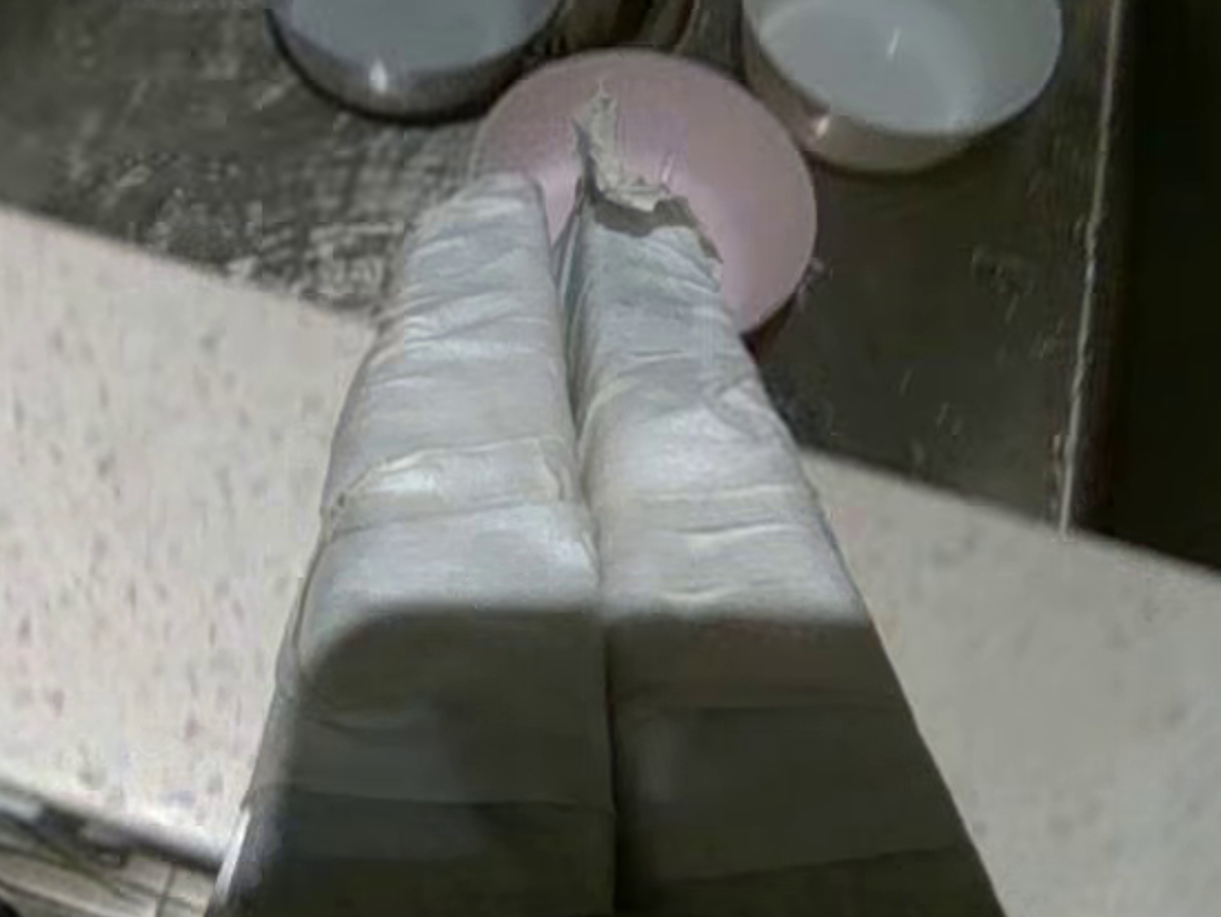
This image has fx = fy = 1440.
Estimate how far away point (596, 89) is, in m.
0.551
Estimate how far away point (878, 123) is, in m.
0.537
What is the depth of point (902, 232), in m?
0.555
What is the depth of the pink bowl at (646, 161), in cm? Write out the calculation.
True size ~ 13.0 cm
Opposite edges: (508, 90), (813, 246)
Apparent size = sqrt((813 - 508)**2 + (246 - 90)**2) = 343 px
Distance from the camera = focal length * true size / apparent size = 1440 * 13.0 / 343 = 54.6 cm
